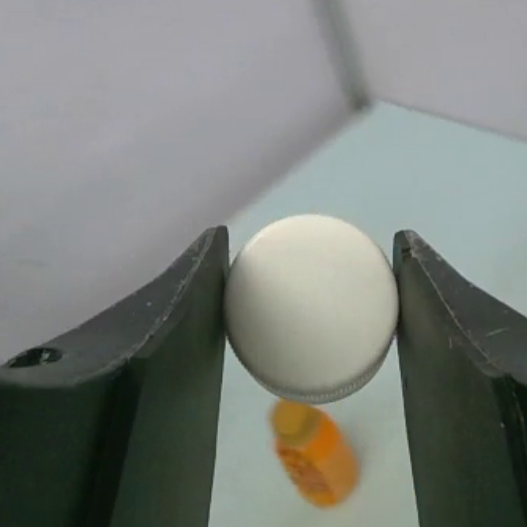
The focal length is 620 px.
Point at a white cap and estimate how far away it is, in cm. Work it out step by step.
Position in the image: (313, 294)
Edges: (288, 398), (333, 217)
Size in pixels = √((333 - 288)² + (398 - 217)²) = 187 px
Actual size ≈ 4.1 cm
Distance from the camera = focal length × actual size / size in pixels = 620 × 4.1 / 187 = 13.6 cm
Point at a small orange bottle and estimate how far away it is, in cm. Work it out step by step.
Position in the image: (319, 461)
Edges: (284, 466), (340, 433)
Size in pixels = √((340 - 284)² + (466 - 433)²) = 65 px
Actual size ≈ 5.7 cm
Distance from the camera = focal length × actual size / size in pixels = 620 × 5.7 / 65 = 54.4 cm
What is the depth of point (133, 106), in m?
0.88
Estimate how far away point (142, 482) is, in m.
0.07
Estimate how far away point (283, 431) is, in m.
0.53
